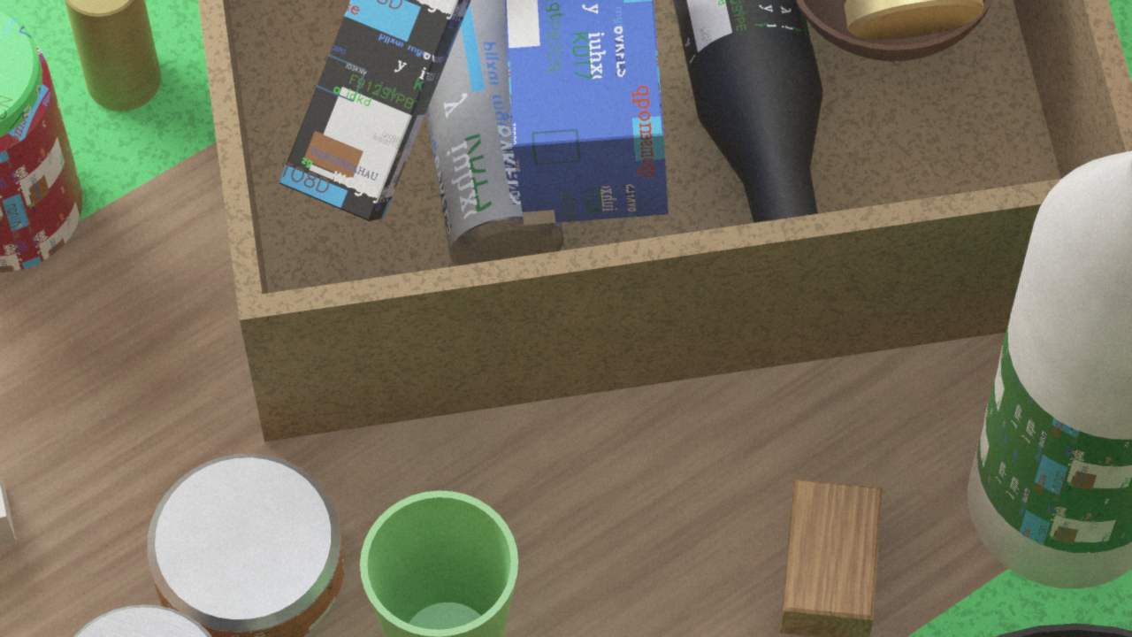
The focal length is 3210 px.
Camera distance of the spot at pixel (x=234, y=234)? Roughly is fine. Answer in a sentence. Answer: The distance from the camera to the spot at pixel (x=234, y=234) is 1.4 m.
What's the as-the-crow-flies distance from the cup at pixel (x=439, y=567) to the bottle at pixel (x=757, y=95)? Roughly is fine. Answer in a sentence. Answer: distance from the cup at pixel (x=439, y=567) to the bottle at pixel (x=757, y=95) is roughly 0.3 m
Let me check the distance from the spot at pixel (x=978, y=511) to the can at pixel (x=248, y=548). Roughly is fine. Answer in a sentence. Answer: The estimated distance from the can at pixel (x=248, y=548) to the spot at pixel (x=978, y=511) is 0.3 m.
From the spot at pixel (x=298, y=574), how far is the spot at pixel (x=837, y=259)? Roughly is fine. Answer in a sentence. Answer: The estimated distance from the spot at pixel (x=837, y=259) to the spot at pixel (x=298, y=574) is 0.3 m.
How far away from the viewer does the block at pixel (x=831, y=560) sit? Roughly is fine. Answer in a sentence. Answer: The depth of the block at pixel (x=831, y=560) is 1.4 m.
how far apart the spot at pixel (x=234, y=234) and the spot at pixel (x=1113, y=578)
Roughly is fine. Answer in a sentence. Answer: Measured point to point, the spot at pixel (x=234, y=234) and the spot at pixel (x=1113, y=578) are 0.4 m apart.
Report the point-to-point distance between the spot at pixel (x=290, y=15) and the spot at pixel (x=715, y=310). Roughly is fine. Answer in a sentence. Answer: The real-world distance between the spot at pixel (x=290, y=15) and the spot at pixel (x=715, y=310) is approximately 0.3 m.
What depth would a depth sensor at the camera report for the can at pixel (x=248, y=548)? Roughly is fine. Answer in a sentence. Answer: Looking through the camera, the can at pixel (x=248, y=548) is about 1.4 m away.
